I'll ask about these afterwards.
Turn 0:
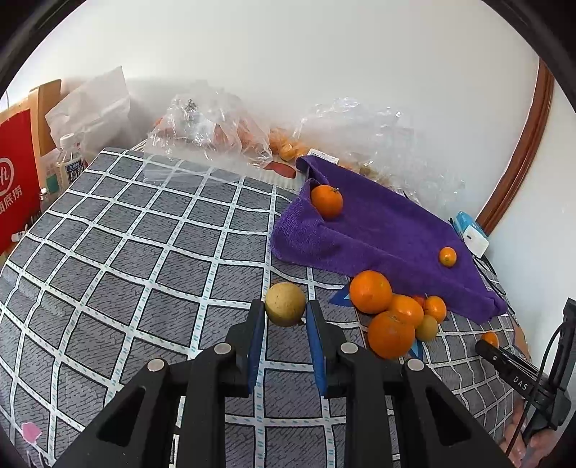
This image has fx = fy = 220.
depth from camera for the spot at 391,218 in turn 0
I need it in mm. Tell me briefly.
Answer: It's about 341mm away.
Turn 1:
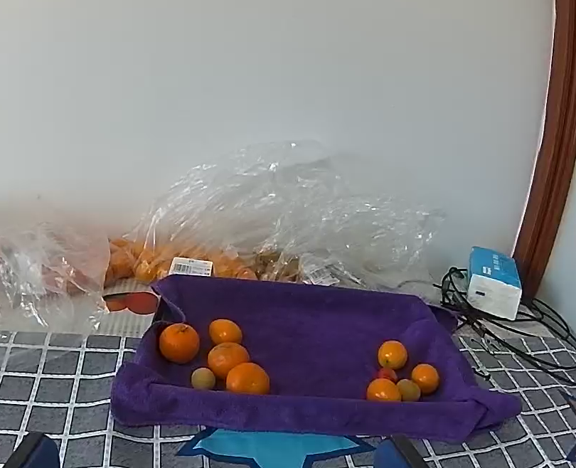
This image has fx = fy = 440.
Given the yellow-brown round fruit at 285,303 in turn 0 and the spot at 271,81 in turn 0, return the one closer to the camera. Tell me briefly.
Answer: The yellow-brown round fruit at 285,303 in turn 0 is closer.
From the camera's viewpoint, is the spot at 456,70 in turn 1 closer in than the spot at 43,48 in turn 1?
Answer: no
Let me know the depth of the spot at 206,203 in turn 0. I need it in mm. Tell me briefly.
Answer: Depth: 217mm.
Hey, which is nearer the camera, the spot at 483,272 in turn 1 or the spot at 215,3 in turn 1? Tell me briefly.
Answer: That would be the spot at 215,3 in turn 1.
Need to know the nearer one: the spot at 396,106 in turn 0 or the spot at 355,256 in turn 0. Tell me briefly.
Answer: The spot at 355,256 in turn 0 is closest.
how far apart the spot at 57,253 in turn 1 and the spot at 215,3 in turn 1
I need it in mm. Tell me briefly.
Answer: Approximately 401mm.
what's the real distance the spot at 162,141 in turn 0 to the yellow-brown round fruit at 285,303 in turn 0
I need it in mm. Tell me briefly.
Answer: The distance is about 264mm.
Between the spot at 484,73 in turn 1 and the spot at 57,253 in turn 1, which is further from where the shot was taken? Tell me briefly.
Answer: I'd go with the spot at 484,73 in turn 1.
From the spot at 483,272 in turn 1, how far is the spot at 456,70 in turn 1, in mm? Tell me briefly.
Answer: Looks like 326mm.
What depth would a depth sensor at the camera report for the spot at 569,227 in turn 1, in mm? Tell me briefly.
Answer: Close to 700mm.
